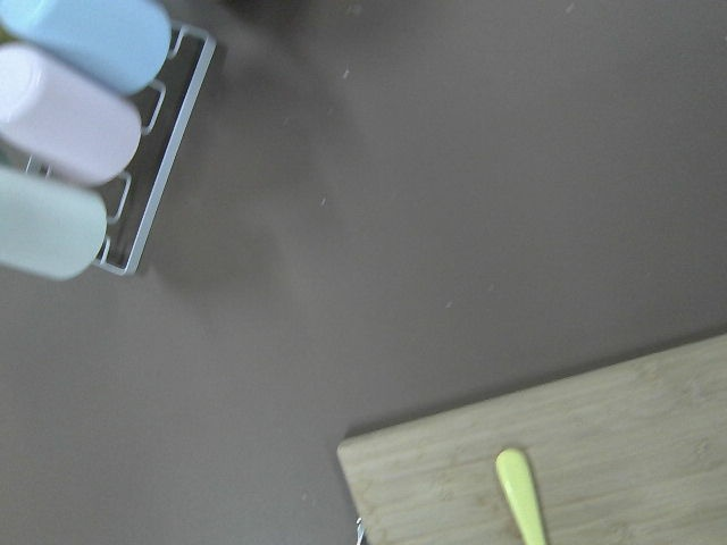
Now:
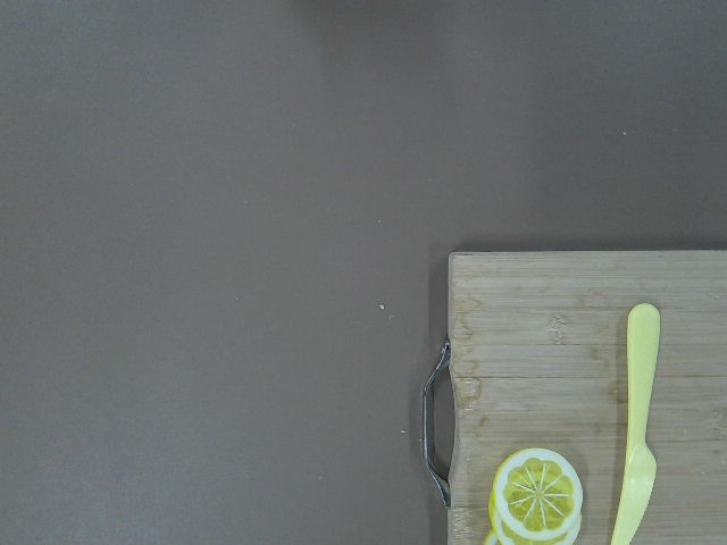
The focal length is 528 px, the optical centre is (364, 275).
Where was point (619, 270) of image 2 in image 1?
[478, 424]
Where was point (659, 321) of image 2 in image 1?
[526, 461]
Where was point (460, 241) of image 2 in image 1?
[348, 428]
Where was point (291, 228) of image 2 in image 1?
[222, 454]
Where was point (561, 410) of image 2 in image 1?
out of view
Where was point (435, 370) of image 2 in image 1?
[362, 540]
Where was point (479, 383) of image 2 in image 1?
out of view
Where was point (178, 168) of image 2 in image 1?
[136, 431]
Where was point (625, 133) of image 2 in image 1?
[451, 300]
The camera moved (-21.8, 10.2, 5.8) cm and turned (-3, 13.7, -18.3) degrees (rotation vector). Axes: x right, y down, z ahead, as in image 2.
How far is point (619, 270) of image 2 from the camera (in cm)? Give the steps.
In image 1: (478, 424)
Lens distortion: small
Corrected for the turn = (478, 424) rotated by (3, -13.7, 18.3) degrees = (305, 401)
Disparity in x = 305 - 619 = -314 px
Pixels from centre = 305 - 364 = -59 px
Depth = (focal length * move right - pixels from centre * move ahead) / disparity = (528 * (-21.8) - (-59) * 5.8) / (-314) = (-11510.4 - (-342.2)) / (-314) = -11168.2 / (-314) = 35.6 cm
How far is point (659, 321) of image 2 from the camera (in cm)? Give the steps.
In image 1: (526, 461)
Lens distortion: small
Corrected for the turn = (526, 461) rotated by (3, -13.7, 18.3) degrees = (337, 446)
Disparity in x = 337 - 659 = -322 px
Pixels from centre = 337 - 364 = -27 px
Depth = (focal length * move right - pixels from centre * move ahead) / disparity = (528 * (-21.8) - (-27) * 5.8) / (-322) = (-11510.4 - (-156.6)) / (-322) = -11353.8 / (-322) = 35.3 cm
